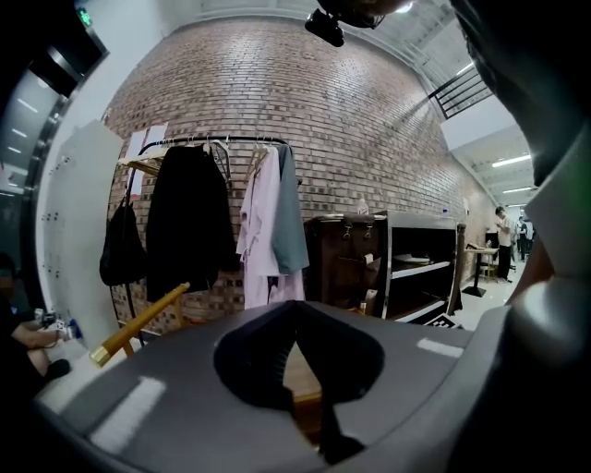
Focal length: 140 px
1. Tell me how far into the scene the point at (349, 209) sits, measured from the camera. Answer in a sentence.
The point at (349, 209) appears at a camera distance of 103.5 centimetres.
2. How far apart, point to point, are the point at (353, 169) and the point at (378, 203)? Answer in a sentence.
As the crow flies, the point at (353, 169) to the point at (378, 203) is 36.5 centimetres.
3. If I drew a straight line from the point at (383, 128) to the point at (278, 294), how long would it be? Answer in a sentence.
The 3D distance between the point at (383, 128) and the point at (278, 294) comes to 183.4 centimetres.
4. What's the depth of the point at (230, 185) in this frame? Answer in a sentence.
In this image, the depth of the point at (230, 185) is roughly 85.9 centimetres.
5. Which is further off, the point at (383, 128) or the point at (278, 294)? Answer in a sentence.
Measured from the camera, the farther of the point at (383, 128) and the point at (278, 294) is the point at (383, 128).
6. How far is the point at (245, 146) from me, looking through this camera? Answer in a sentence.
The camera is separated from the point at (245, 146) by 87.7 centimetres.
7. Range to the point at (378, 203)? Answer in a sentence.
From the lens, the point at (378, 203) is about 109.4 centimetres away.
